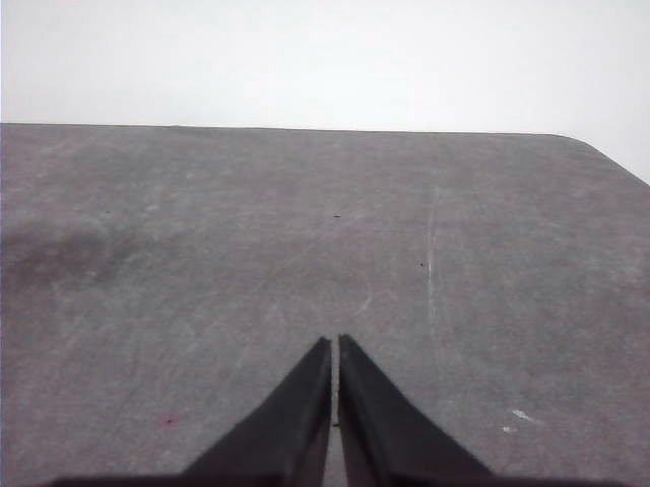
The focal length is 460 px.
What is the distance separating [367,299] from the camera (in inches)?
13.62

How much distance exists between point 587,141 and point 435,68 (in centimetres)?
26.8

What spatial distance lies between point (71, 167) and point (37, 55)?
0.235 m

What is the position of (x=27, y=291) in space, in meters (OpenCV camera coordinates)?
(-0.227, 0.037, 0.343)

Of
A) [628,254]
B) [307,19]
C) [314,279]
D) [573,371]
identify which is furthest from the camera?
[307,19]

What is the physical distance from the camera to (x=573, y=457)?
0.237 meters

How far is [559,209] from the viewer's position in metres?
0.487

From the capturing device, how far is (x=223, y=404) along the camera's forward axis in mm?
260

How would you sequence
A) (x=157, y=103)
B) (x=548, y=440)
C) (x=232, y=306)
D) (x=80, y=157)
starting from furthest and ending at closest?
(x=157, y=103) > (x=80, y=157) > (x=232, y=306) > (x=548, y=440)

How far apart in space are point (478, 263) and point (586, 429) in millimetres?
166

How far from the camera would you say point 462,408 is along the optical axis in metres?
0.262

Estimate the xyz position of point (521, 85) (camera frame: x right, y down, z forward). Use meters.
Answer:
(0.271, -0.227, 0.668)

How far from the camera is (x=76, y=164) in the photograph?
0.556 meters

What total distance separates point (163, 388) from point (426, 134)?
1.817 ft

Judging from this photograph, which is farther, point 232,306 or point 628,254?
point 628,254

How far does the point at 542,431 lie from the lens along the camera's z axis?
251 mm

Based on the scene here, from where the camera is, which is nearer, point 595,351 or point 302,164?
point 595,351

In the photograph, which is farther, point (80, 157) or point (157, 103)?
point (157, 103)

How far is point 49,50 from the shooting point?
651mm

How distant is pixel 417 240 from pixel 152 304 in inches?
9.14

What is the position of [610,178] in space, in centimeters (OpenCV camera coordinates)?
(33.9, -7.9, 56.6)

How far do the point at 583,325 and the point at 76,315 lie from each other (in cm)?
35.6

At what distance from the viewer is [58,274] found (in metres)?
0.363
